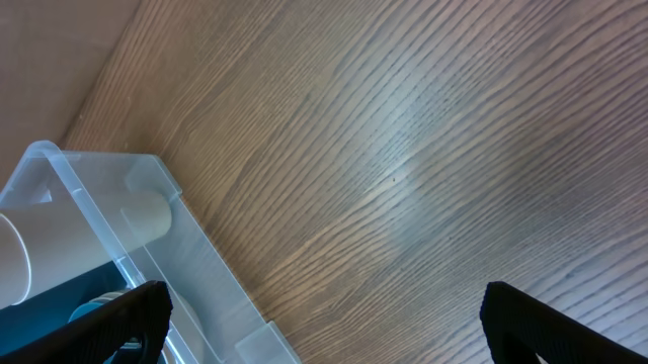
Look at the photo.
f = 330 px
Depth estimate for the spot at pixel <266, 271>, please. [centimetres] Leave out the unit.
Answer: 40.5
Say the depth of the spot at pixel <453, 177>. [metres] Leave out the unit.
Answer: 0.310
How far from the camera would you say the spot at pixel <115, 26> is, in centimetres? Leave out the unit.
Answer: 42.4
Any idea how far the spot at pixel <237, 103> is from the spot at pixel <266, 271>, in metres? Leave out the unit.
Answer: 0.206
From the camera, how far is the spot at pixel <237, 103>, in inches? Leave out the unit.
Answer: 15.2
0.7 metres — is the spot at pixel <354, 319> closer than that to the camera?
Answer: yes
